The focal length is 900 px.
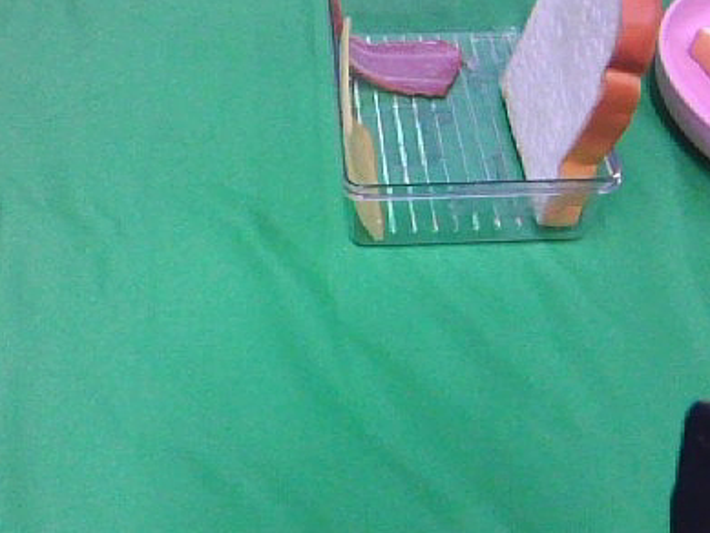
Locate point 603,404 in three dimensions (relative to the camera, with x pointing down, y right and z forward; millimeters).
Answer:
(62, 111, 414)

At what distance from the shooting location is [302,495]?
38.0cm

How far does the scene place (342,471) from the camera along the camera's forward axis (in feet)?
1.271

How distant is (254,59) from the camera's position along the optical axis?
0.551 meters

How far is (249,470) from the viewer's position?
0.386 m

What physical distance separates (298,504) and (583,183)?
19.9 cm

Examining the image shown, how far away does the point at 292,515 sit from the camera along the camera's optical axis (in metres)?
0.375

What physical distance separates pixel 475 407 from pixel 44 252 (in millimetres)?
226

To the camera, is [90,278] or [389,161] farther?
[389,161]

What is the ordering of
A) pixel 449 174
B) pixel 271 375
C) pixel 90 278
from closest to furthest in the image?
1. pixel 271 375
2. pixel 90 278
3. pixel 449 174

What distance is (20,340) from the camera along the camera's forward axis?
0.418 metres

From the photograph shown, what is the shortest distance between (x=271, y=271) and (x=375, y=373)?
77 millimetres

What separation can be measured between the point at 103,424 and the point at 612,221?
0.277 m

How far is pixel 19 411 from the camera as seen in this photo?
0.396 meters

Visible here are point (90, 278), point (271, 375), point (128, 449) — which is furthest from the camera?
point (90, 278)

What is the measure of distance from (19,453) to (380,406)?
0.517 feet

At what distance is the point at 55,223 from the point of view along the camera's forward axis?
1.517 feet

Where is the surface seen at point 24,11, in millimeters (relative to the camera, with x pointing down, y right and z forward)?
(-164, -212, 568)

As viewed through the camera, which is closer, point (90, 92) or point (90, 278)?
point (90, 278)

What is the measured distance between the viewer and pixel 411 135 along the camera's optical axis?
0.514m

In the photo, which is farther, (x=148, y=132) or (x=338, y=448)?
(x=148, y=132)

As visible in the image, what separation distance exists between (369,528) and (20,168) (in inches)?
10.69

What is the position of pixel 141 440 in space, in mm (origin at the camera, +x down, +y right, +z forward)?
(76, -93, 391)
